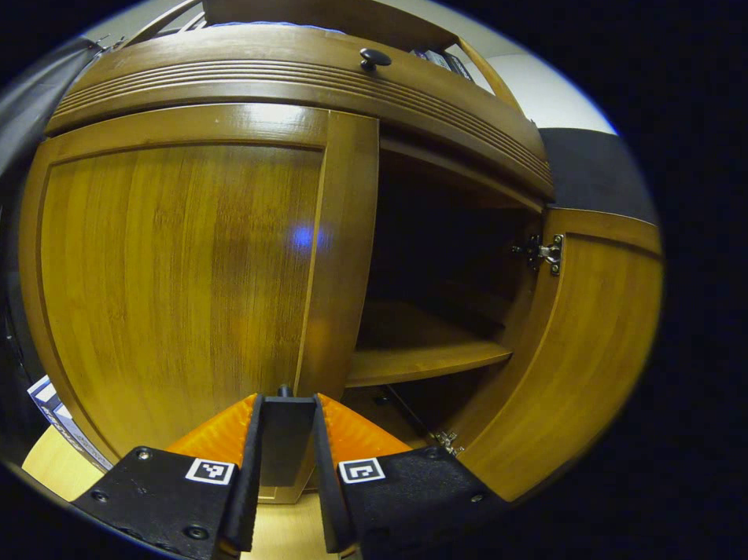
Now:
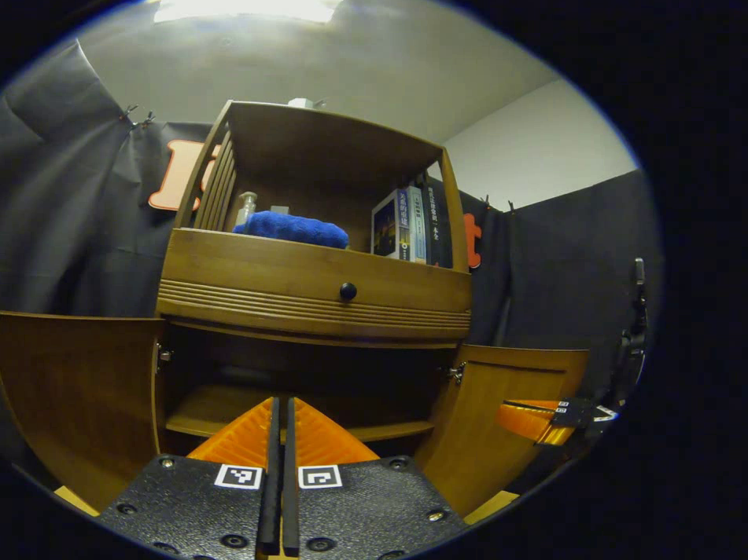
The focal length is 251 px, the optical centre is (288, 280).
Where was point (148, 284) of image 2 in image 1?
hidden
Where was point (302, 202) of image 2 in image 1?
hidden
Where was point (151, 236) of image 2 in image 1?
hidden
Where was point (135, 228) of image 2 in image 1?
hidden
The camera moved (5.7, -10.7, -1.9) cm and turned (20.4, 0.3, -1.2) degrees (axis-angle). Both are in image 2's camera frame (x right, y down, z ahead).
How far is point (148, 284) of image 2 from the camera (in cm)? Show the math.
Match in image 1: hidden, so can't triangulate
Estimated depth ≈ 60.9 cm
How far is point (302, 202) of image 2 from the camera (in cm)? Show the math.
Match in image 1: hidden, so can't triangulate
Estimated depth ≈ 65.8 cm
